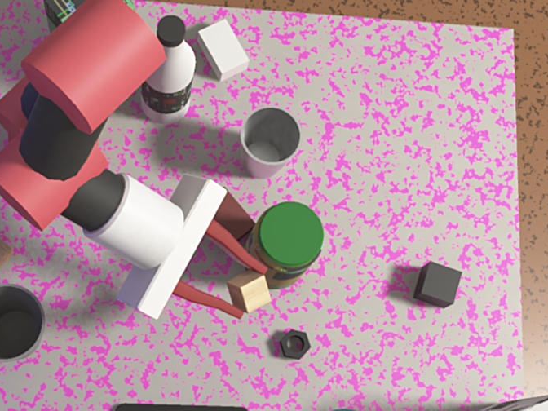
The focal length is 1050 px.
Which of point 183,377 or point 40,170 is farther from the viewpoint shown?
point 183,377

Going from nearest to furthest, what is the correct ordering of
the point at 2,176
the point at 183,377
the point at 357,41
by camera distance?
1. the point at 2,176
2. the point at 183,377
3. the point at 357,41

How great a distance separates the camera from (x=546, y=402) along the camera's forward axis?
3.522ft

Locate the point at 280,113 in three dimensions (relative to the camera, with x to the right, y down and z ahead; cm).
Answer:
(0.8, -10.8, 123.4)

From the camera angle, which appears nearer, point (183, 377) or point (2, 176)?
point (2, 176)

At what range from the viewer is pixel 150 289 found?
1031 millimetres

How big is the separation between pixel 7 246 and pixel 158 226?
0.286 m

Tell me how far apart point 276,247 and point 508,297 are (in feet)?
1.137

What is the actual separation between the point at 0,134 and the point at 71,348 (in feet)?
0.911

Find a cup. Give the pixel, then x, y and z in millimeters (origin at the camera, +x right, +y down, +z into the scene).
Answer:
(269, 140), at (-6, -81, 1310)

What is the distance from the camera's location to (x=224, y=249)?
110.7 cm

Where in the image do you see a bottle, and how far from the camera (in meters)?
[170,76], 1.163 meters

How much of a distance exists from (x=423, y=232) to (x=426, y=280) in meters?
0.080

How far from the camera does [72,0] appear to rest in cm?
117.6

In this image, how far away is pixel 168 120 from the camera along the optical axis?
1295 mm

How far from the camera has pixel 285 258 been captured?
1135 mm

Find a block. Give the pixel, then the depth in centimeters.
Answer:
(223, 50), 131.1 centimeters

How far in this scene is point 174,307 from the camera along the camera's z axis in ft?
4.124

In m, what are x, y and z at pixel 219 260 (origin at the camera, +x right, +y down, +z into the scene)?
(-0.066, 0.067, 1.277)

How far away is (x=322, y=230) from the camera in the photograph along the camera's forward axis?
1148 millimetres
